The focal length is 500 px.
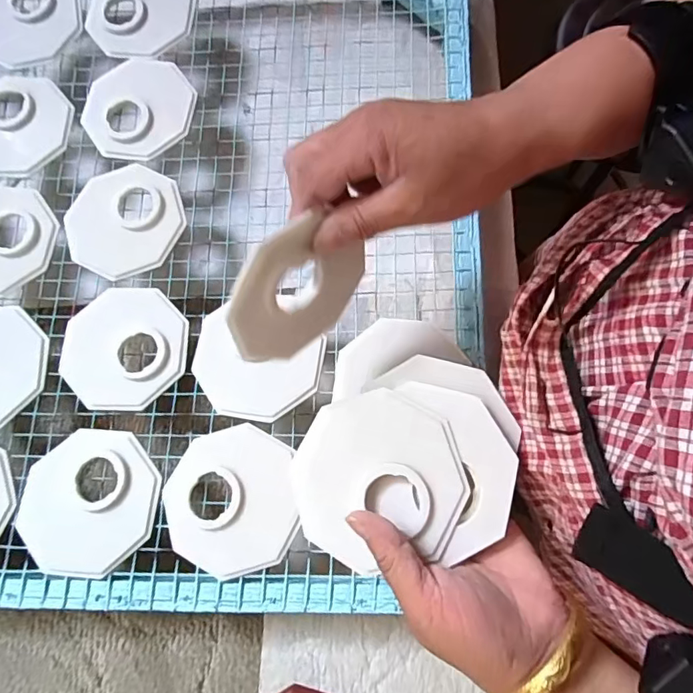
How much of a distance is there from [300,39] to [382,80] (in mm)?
92

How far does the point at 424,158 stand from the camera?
23.5 cm

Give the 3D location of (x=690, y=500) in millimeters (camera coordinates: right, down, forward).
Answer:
(116, 52, 165)

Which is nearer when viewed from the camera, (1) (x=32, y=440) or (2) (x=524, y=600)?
(2) (x=524, y=600)

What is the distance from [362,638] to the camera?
15.74 inches

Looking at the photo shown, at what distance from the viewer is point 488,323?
539 millimetres

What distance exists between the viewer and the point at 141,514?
373mm

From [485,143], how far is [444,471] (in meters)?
0.180

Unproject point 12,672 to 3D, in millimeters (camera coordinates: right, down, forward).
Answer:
(-265, 259, 410)

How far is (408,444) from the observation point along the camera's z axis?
299mm

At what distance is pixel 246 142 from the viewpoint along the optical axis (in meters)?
0.448

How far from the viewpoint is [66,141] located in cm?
45.9

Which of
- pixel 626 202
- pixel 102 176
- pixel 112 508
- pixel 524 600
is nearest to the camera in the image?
pixel 524 600

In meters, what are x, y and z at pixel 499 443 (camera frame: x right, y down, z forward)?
(0.090, 0.057, 0.291)

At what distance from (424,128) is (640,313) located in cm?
14.1

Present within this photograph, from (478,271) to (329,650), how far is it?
12.70 inches

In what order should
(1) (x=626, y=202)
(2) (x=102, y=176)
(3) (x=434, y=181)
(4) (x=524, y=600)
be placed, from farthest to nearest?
(2) (x=102, y=176) > (1) (x=626, y=202) > (4) (x=524, y=600) > (3) (x=434, y=181)

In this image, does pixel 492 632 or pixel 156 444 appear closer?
pixel 492 632

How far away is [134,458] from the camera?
1.260 feet

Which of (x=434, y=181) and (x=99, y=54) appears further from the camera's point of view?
(x=99, y=54)

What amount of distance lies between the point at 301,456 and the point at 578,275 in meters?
0.192

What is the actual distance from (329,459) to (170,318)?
0.194 meters

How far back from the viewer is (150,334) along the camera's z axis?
408 millimetres
